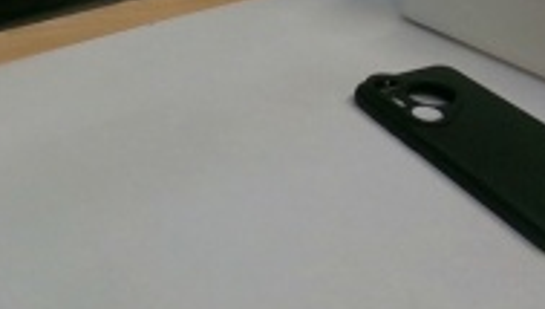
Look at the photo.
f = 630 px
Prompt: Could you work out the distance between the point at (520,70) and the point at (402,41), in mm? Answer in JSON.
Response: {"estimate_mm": 82}

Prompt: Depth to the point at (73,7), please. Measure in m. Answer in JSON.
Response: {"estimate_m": 2.069}

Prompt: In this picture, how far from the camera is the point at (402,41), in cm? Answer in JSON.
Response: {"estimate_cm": 47.6}

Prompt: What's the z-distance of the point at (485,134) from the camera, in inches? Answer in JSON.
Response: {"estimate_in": 14.1}

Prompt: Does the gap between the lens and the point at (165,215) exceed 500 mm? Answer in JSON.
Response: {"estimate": false}

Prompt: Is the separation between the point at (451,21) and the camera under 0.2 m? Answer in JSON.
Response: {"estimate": false}

